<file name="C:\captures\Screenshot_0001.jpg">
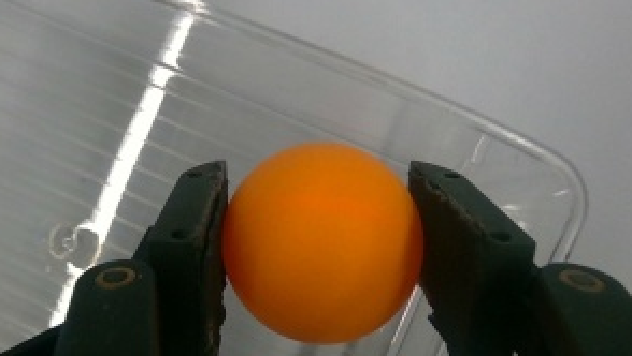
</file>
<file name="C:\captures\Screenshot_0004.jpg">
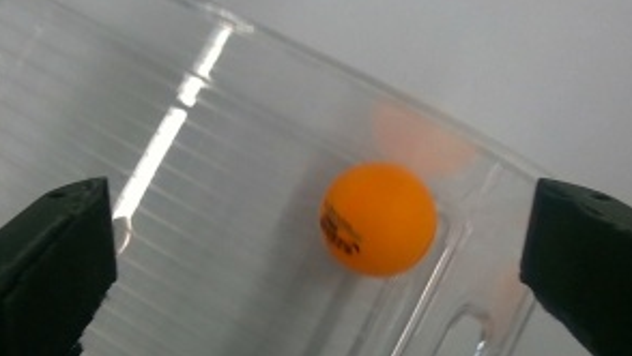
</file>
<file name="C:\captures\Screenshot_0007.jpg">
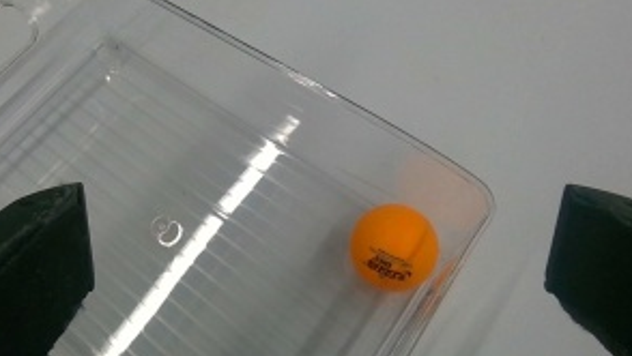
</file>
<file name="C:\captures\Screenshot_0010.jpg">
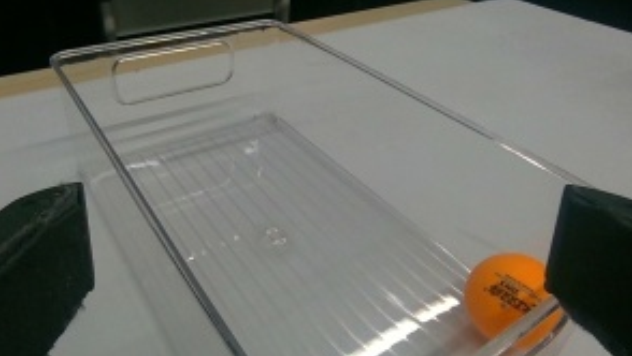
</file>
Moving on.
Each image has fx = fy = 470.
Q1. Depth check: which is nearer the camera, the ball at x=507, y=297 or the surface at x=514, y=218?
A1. ball at x=507, y=297

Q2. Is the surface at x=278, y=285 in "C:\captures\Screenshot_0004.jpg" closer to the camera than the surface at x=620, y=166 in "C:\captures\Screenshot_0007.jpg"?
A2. yep

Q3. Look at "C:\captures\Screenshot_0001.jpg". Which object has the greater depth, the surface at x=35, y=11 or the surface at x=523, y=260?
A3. surface at x=35, y=11

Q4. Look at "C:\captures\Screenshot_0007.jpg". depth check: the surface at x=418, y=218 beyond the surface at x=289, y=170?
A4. nope

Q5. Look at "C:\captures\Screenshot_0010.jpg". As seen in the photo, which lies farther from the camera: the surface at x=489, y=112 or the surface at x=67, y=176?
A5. surface at x=489, y=112

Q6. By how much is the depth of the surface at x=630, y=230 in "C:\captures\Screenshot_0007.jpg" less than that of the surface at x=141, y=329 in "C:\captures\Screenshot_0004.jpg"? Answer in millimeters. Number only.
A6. 113

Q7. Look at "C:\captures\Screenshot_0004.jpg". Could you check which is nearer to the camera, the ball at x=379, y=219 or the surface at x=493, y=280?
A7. ball at x=379, y=219

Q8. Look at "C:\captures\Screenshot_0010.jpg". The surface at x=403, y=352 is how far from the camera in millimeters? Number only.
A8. 217

